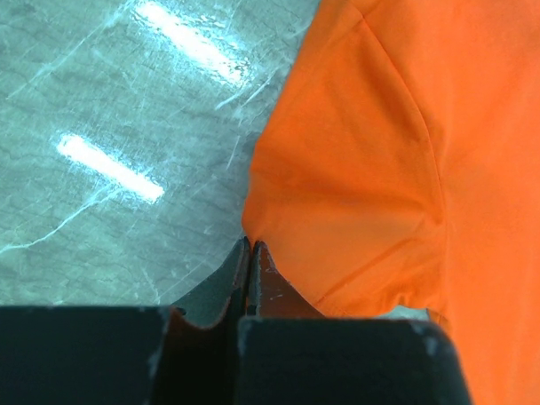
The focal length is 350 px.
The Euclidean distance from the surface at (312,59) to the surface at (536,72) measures 5.8 in.
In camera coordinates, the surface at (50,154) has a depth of 7.2 in.
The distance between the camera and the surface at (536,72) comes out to 8.6 in.
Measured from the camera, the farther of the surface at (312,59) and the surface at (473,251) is the surface at (473,251).
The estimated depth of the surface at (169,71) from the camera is 7.2 in.
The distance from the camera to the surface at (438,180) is 8.6 in.
